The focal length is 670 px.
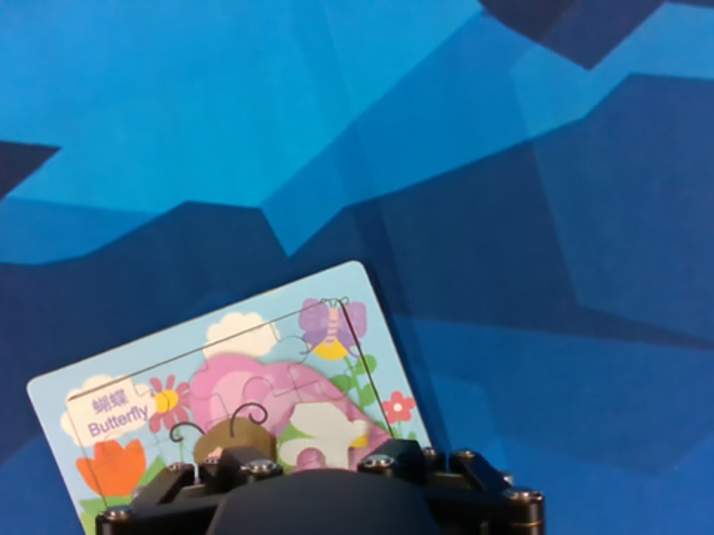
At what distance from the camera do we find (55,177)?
0.271 meters

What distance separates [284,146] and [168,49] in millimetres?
61

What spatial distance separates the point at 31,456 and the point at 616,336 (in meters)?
0.250

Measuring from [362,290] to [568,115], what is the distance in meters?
0.112

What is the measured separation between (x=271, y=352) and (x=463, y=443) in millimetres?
90

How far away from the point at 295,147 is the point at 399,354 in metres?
0.097

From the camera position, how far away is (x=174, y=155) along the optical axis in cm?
27.4

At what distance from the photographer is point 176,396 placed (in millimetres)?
272

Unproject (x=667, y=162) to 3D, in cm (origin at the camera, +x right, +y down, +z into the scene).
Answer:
(12.8, -4.3, 28.6)

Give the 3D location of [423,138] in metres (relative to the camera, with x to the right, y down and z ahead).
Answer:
(0.027, -0.053, 0.280)

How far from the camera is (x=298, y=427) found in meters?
0.276

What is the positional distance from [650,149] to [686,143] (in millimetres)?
15

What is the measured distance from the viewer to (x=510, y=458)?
11.32 inches

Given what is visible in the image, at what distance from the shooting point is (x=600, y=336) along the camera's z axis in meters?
0.288

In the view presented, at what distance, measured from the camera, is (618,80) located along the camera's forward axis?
0.283m

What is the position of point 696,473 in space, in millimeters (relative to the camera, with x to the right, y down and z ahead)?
(144, 88, 292)

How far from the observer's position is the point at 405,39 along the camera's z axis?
27.7 centimetres

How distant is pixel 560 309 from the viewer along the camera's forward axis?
0.286 meters
